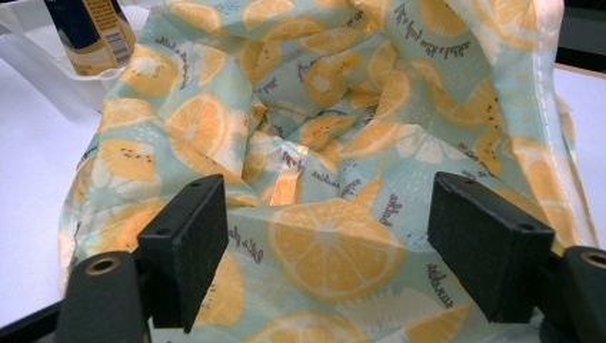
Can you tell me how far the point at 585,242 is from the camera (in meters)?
0.085

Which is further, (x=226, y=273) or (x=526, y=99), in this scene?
(x=226, y=273)

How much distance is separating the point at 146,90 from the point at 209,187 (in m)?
0.130

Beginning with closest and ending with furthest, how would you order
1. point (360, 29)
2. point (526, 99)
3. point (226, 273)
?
point (526, 99), point (226, 273), point (360, 29)

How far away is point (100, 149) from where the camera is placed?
13.1cm

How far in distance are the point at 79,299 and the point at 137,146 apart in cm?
9.5

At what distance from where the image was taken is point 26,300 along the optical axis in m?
0.160

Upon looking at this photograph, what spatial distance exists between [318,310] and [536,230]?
7.9 cm

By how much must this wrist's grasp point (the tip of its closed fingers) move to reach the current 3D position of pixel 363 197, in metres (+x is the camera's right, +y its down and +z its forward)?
(0.019, 0.006, 0.029)

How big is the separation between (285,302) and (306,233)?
0.093 feet

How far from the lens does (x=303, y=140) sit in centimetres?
22.6

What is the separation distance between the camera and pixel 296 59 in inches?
8.74

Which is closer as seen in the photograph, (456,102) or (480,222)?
(480,222)

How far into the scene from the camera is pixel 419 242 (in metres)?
0.101

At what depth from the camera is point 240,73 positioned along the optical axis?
0.664 feet

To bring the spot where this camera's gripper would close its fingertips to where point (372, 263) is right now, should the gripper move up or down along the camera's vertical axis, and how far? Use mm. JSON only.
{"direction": "down", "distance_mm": 25}

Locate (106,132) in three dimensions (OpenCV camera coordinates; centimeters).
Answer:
(-8.9, -1.8, 13.9)

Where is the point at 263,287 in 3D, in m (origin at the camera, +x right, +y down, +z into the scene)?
(-0.015, 0.046, 0.122)

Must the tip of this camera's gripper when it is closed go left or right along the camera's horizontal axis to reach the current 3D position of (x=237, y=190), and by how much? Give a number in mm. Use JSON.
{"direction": "left", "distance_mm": 39}

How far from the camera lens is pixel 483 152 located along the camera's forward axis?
0.165m

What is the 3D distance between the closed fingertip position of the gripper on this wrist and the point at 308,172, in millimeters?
67

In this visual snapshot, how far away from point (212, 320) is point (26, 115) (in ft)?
0.991

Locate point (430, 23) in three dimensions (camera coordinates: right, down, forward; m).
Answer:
(0.064, -0.074, 0.154)

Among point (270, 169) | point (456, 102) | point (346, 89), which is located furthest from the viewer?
point (346, 89)

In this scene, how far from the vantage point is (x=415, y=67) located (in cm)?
18.6

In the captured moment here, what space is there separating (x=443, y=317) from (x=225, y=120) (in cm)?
15.2

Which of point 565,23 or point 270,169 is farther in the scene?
point 565,23
